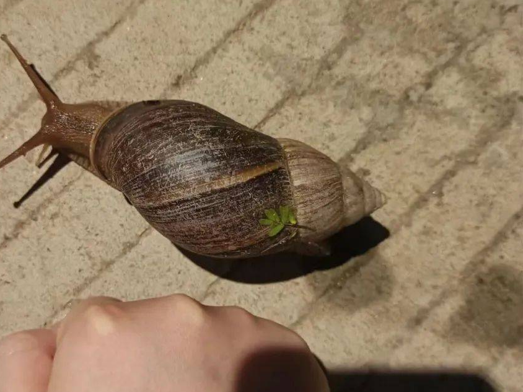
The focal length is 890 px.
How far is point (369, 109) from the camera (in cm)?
27.2
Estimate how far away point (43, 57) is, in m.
0.27
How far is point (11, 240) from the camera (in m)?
0.27
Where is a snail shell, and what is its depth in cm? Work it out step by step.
Location: (204, 172)
Edge pixels: (44, 122), (370, 212)
Span in pixels = sqrt((370 - 44)^2 + (212 - 122)^2) = 338 px
Actual span: about 9.3 cm
Distance from the camera = focal length * actual span / span in pixels = 890 * 9.3 / 338 = 24.5 cm
